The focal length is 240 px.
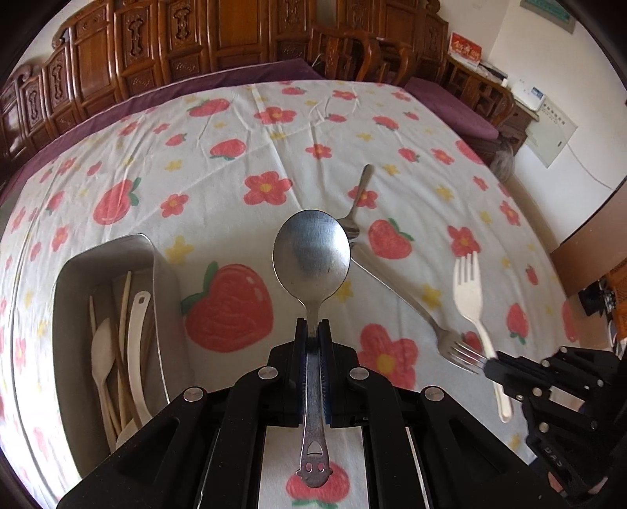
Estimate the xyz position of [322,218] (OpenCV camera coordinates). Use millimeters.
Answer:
(5, -26, 130)

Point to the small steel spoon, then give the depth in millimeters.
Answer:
(359, 195), 263 millimeters

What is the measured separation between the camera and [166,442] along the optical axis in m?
0.047

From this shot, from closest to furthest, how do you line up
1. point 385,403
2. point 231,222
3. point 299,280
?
point 385,403 → point 299,280 → point 231,222

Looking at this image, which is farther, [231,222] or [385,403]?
[231,222]

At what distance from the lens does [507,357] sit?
12.1cm

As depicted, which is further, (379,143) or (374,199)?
(379,143)

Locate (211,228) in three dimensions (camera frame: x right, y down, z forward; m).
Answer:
(-0.102, -0.038, 0.223)

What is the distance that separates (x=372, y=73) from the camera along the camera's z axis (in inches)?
19.90

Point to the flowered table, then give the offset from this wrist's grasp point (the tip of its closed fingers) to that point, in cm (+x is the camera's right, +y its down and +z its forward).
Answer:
(274, 129), offset (-5.7, -23.6, 18.0)

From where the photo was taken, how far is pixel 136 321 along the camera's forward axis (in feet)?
0.499

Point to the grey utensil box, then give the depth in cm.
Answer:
(164,274), 16.0 cm

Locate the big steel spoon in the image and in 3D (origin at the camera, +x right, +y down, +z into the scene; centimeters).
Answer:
(311,250), at (-0.1, -0.9, 13.1)

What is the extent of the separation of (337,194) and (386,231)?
0.068m

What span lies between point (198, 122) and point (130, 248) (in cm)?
27.6

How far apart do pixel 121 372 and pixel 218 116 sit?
1.269 ft

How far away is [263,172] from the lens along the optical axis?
0.265 meters

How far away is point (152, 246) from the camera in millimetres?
148

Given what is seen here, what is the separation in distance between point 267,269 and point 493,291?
255 mm

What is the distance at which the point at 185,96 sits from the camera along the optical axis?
1.207ft

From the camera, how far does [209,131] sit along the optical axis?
30.2 centimetres
